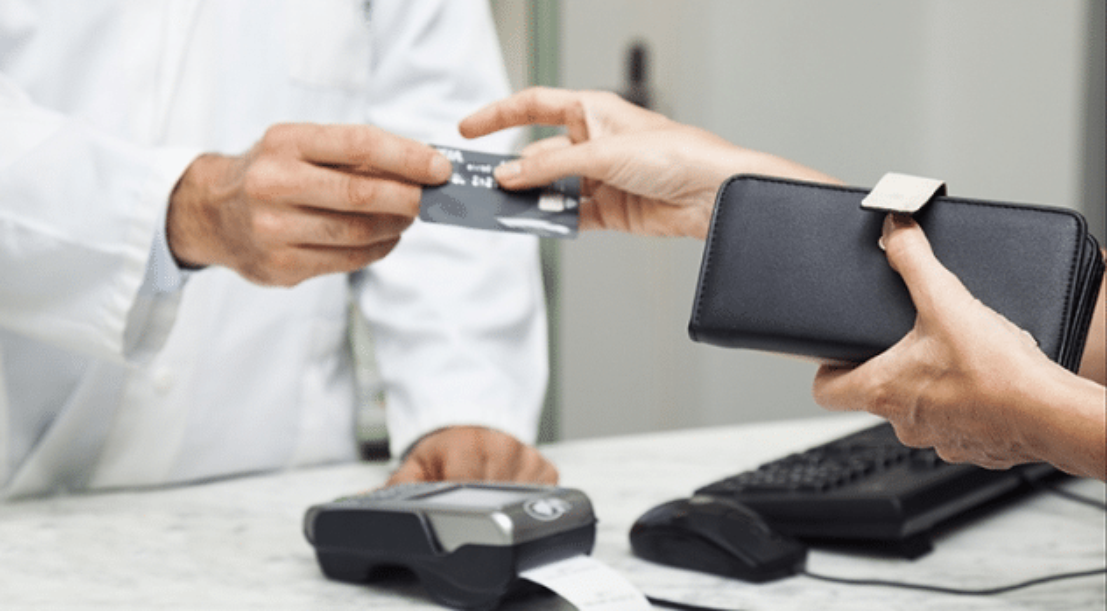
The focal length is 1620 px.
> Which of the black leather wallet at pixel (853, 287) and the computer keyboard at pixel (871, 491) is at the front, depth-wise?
black leather wallet
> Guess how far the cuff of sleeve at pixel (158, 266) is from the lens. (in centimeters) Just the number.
102.1
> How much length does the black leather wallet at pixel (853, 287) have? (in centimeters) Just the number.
19.3
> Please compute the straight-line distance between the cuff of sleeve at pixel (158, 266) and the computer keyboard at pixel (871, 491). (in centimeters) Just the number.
45.9
